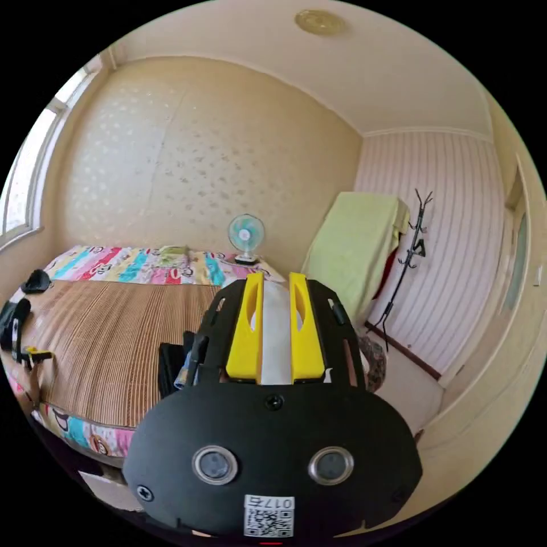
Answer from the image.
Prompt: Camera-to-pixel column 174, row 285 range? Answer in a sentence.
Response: I'd say 106 centimetres.

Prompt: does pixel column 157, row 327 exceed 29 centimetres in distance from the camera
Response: Yes.

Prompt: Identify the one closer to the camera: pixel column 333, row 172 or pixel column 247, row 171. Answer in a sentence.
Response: It looks like pixel column 247, row 171 is nearer.

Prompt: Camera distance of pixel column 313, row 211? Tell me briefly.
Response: Roughly 238 centimetres.

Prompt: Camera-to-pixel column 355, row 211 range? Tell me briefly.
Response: 201 centimetres, roughly.

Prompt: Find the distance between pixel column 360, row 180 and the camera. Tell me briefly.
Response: 226 centimetres.

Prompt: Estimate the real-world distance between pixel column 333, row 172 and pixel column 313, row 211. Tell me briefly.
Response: Roughly 80 centimetres.

